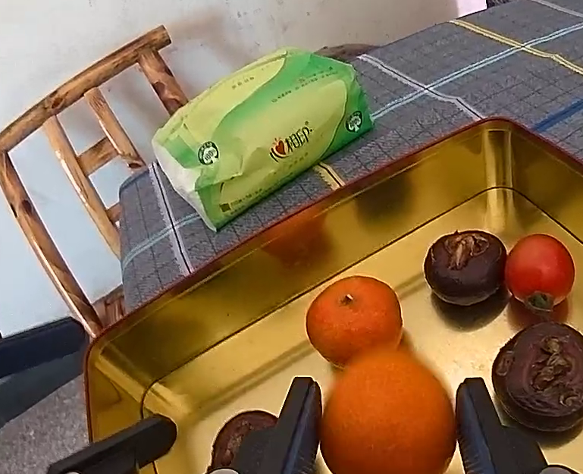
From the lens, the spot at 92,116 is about 32.3 inches away.
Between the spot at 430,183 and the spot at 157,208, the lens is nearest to the spot at 430,183.
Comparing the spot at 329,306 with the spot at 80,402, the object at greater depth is the spot at 80,402.
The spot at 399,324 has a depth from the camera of 7.2 inches.
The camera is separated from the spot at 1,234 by 36.8 inches.
